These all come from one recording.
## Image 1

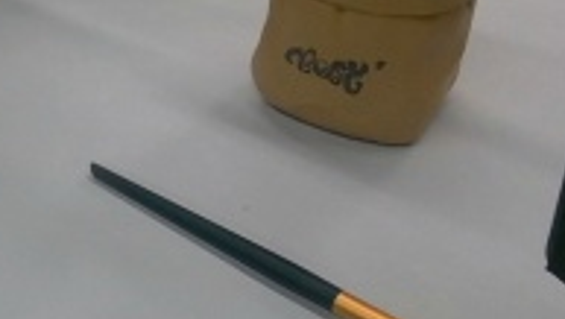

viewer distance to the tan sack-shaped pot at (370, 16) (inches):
8.9
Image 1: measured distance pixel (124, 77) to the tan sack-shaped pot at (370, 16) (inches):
5.0
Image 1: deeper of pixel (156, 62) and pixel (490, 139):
pixel (156, 62)
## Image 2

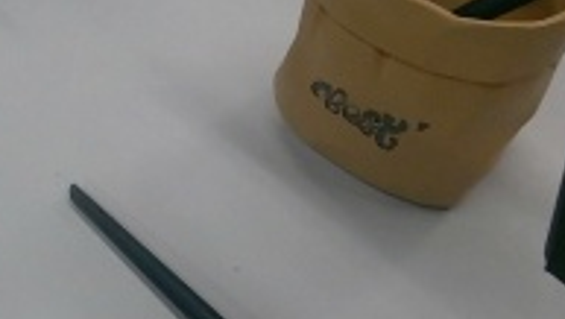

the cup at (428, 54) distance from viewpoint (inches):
6.8
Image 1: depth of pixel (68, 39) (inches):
12.8
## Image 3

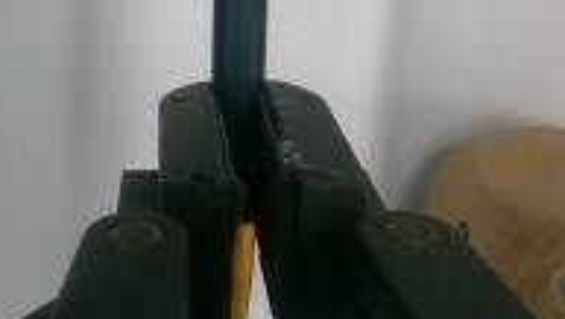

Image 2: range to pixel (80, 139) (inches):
9.1
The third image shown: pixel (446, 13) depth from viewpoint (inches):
8.5
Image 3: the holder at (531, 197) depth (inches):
7.3
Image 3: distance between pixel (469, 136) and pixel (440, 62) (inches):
1.1
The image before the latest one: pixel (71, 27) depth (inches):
10.7
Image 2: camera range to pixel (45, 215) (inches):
8.2
